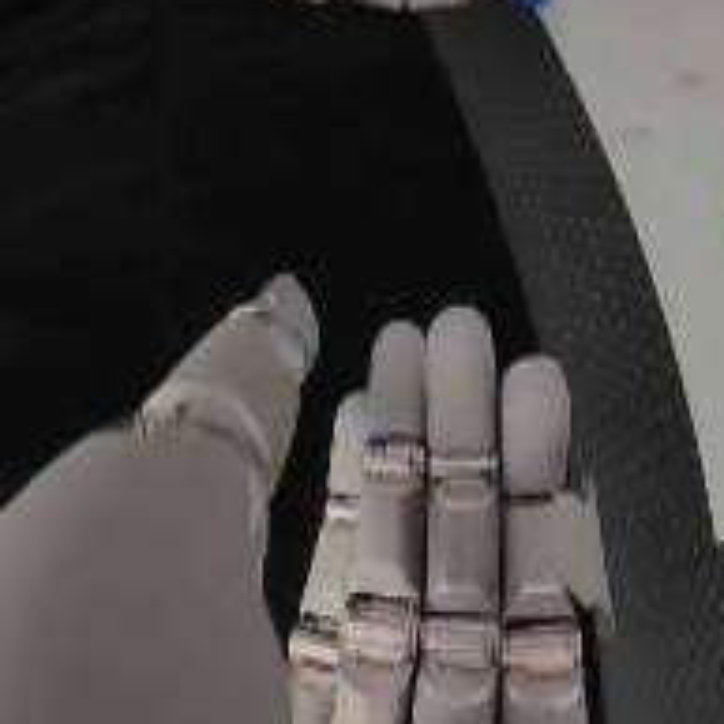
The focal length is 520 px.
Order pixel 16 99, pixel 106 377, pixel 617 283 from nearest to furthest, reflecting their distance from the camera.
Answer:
pixel 617 283 < pixel 106 377 < pixel 16 99

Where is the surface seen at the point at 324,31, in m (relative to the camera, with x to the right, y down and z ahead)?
(-0.045, -0.505, 0.940)

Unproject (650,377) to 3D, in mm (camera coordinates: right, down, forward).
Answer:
(149, -1, 252)

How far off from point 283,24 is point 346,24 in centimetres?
12.3

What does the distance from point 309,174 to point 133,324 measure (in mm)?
326

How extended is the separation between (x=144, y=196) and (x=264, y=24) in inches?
15.41

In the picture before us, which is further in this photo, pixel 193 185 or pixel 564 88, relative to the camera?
pixel 193 185

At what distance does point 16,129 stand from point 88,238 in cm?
40.2

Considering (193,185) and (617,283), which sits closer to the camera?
(617,283)

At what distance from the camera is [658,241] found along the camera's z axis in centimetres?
23.8

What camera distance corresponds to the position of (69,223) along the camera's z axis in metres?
0.82

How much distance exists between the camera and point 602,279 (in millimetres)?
288

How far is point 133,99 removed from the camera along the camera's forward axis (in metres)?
0.92

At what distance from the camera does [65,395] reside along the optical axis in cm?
68.6

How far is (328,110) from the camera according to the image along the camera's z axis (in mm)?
847

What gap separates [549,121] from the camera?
32.1 centimetres

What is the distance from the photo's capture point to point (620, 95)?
25.0cm

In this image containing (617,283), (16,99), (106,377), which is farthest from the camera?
(16,99)

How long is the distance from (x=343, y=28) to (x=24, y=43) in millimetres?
820

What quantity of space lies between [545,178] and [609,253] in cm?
7.2

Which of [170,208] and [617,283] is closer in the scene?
[617,283]

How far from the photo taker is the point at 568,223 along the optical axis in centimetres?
31.4

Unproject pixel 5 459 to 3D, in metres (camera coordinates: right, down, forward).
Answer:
(-0.536, 0.099, 0.646)
